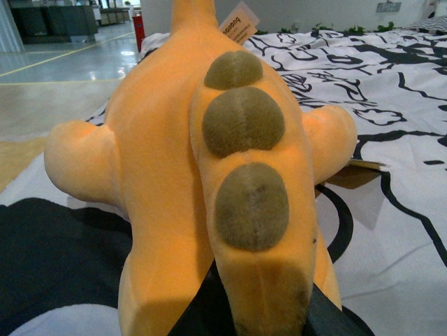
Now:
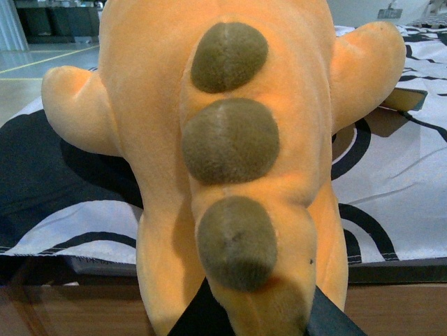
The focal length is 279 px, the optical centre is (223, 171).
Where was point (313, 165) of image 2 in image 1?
moved
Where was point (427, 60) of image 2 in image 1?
[420, 93]
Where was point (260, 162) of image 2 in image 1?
moved
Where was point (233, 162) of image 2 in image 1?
moved
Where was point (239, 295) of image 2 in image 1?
on the gripper
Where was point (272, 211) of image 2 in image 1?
moved
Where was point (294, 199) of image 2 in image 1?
moved
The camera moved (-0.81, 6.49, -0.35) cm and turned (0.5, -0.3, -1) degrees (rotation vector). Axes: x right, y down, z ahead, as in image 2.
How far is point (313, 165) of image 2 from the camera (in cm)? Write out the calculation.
Same point in image 1: it moved, so can't triangulate
Estimated depth ≈ 6.8 cm
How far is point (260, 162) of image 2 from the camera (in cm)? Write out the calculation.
Same point in image 1: it moved, so can't triangulate
Estimated depth ≈ 6.1 cm
